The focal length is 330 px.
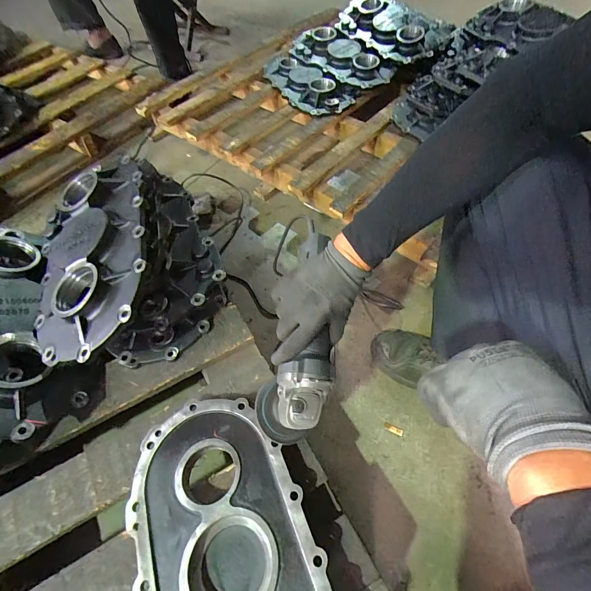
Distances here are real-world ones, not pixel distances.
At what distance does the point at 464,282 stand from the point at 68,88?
5.803 ft

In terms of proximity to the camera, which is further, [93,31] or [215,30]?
[215,30]

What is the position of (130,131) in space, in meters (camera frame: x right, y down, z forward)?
(-0.592, -0.586, 1.185)

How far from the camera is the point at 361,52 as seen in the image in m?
1.04

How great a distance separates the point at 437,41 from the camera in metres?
1.03

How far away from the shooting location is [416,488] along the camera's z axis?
58.0 cm

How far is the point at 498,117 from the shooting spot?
320 mm

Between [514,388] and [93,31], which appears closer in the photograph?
[514,388]

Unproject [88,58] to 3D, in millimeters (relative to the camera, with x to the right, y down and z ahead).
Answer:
(-783, -896, 1252)

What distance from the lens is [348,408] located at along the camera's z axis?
65.5 centimetres

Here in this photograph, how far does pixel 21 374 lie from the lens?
19.20 inches

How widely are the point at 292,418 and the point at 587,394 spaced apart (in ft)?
1.07

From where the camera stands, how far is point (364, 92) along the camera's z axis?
3.368 ft

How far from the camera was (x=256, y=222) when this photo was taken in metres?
0.93

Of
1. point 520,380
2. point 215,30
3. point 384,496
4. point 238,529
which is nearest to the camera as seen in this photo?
point 520,380

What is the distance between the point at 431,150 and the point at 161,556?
0.57 metres

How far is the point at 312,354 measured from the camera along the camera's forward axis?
1.409 feet

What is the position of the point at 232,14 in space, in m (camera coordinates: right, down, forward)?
(-0.283, -1.267, 1.491)

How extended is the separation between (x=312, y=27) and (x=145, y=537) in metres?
1.42

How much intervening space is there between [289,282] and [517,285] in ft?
0.95

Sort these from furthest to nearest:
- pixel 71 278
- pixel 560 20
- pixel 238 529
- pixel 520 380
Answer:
pixel 560 20
pixel 71 278
pixel 238 529
pixel 520 380

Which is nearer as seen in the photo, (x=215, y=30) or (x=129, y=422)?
(x=129, y=422)

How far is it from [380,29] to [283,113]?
1.364 feet
